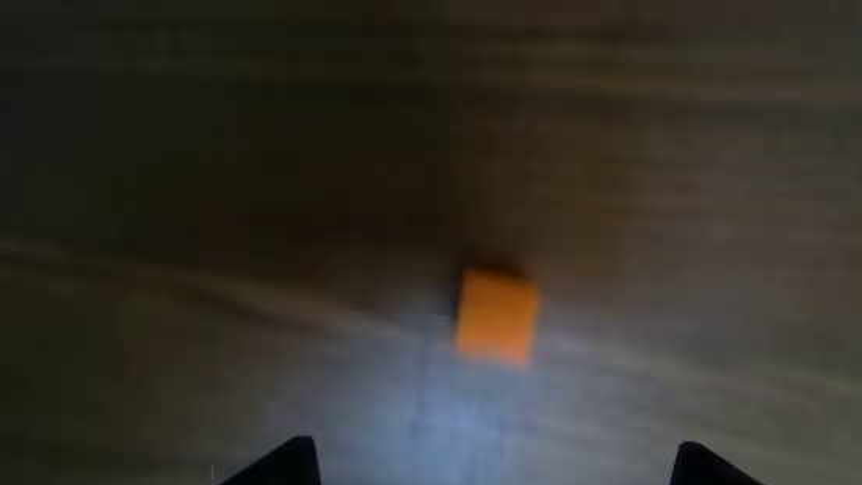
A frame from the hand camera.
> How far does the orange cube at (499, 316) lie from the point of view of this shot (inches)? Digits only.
6.9
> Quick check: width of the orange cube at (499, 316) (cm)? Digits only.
2.6
